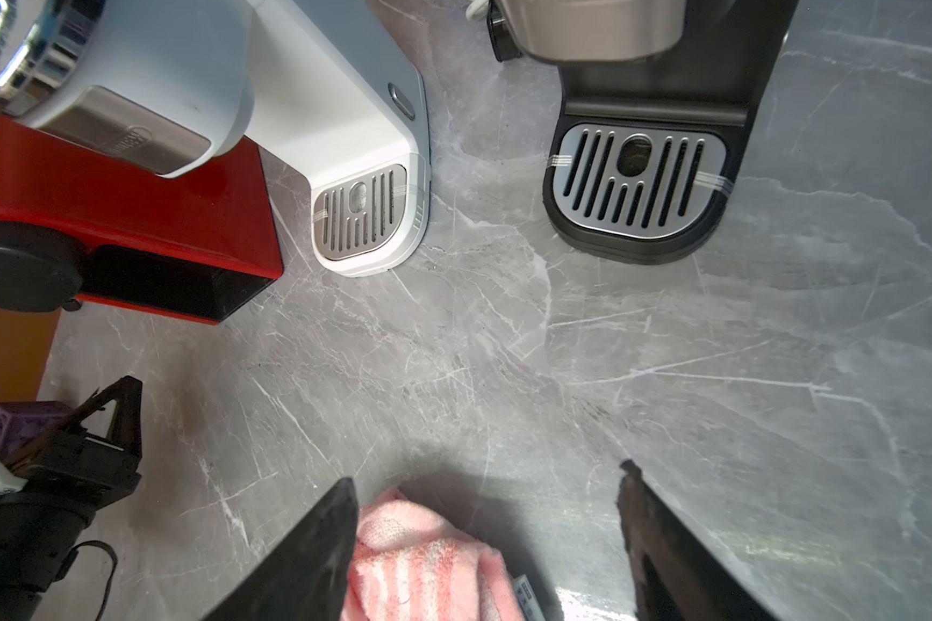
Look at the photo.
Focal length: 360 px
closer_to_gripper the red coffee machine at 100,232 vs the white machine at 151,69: white machine
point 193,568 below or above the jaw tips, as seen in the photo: below
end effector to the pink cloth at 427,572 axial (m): 0.06
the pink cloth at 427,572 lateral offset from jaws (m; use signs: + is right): -0.04
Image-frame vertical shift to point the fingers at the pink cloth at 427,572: down
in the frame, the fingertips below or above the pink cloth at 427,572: above
